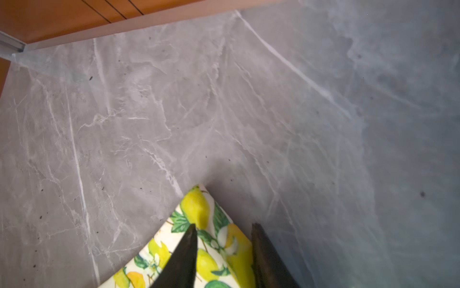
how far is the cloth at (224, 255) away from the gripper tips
0.011 m
